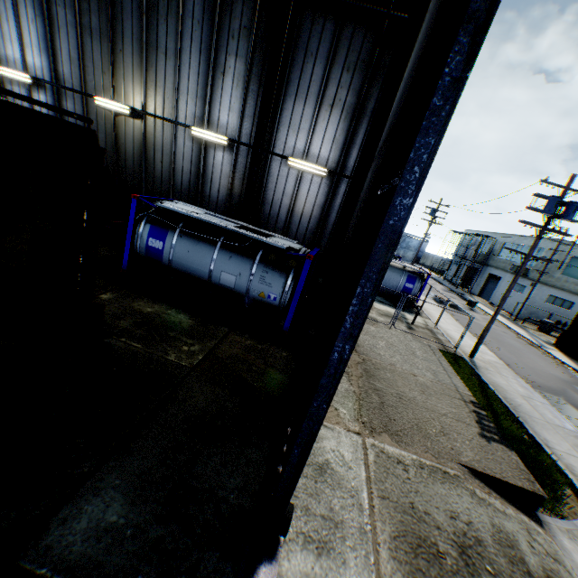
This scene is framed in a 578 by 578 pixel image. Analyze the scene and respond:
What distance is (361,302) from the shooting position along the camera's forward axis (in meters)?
3.04

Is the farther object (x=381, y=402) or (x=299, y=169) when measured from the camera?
(x=299, y=169)

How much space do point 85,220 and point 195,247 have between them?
731 centimetres

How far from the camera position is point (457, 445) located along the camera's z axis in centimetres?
748

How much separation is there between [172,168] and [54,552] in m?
13.3

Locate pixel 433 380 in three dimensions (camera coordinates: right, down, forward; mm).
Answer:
(5360, 3390, 10688)

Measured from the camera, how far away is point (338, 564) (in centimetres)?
409

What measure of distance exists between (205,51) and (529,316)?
137ft

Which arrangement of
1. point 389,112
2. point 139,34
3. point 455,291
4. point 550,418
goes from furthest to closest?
point 455,291, point 550,418, point 139,34, point 389,112

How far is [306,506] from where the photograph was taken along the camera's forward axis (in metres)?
4.75

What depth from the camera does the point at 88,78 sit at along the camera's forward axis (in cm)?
1228

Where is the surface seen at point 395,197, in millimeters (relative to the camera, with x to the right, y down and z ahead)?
(1008, -871, 2746)

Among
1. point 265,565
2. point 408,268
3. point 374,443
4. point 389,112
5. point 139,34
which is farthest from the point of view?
point 408,268

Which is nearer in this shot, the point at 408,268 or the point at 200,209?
the point at 200,209

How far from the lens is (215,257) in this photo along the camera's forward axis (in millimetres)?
10383

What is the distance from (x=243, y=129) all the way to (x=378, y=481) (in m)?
12.5

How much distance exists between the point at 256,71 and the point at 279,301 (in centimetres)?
859

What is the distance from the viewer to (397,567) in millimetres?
4293

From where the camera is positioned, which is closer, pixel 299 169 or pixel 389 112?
pixel 389 112

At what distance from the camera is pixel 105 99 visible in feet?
39.9

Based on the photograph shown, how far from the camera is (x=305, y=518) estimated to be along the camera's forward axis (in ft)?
14.9

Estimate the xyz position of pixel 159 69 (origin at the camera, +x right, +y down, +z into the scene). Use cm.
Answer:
(-516, -875, 1150)

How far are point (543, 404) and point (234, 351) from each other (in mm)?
14289
